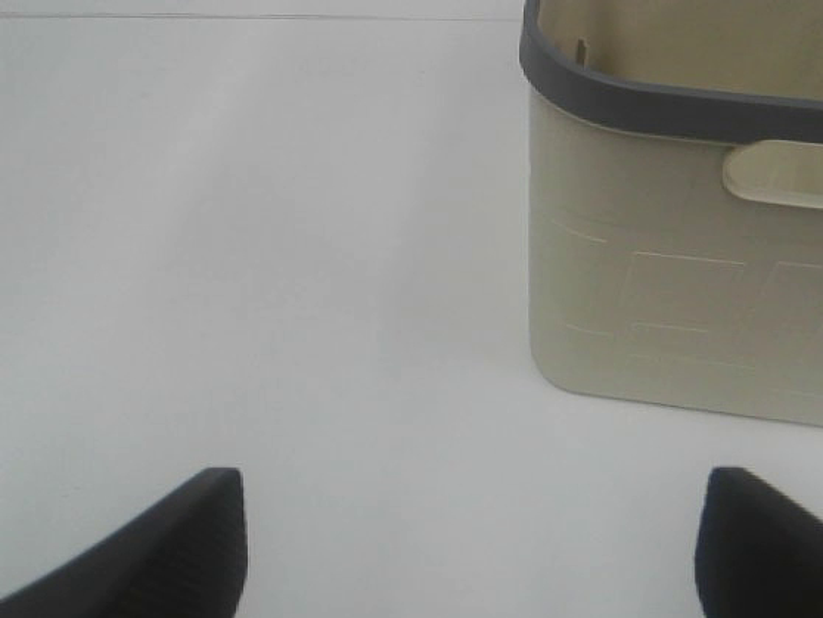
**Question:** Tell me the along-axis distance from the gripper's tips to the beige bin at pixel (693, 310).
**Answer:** Approximately 0.214 meters.

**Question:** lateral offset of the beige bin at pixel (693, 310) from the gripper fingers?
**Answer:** Close to 0.106 meters right.

